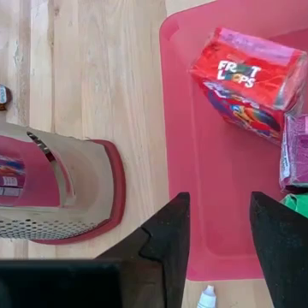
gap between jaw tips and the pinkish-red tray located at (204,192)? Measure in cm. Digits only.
19.3
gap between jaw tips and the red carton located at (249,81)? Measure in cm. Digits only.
11.0
